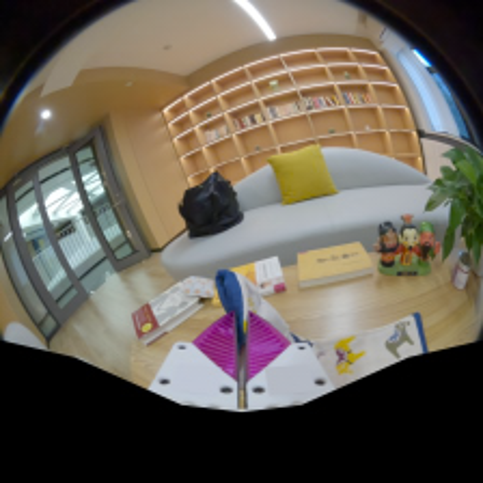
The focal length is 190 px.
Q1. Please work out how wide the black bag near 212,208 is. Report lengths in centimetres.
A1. It's about 34.8 centimetres across.

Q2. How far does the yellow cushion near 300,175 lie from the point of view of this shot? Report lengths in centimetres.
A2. The camera is 118.2 centimetres from the yellow cushion near 300,175.

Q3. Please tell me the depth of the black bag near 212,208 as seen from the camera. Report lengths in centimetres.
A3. The depth is 109.4 centimetres.

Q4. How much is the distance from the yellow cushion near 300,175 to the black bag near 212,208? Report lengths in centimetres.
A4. I'd say 63.0 centimetres.

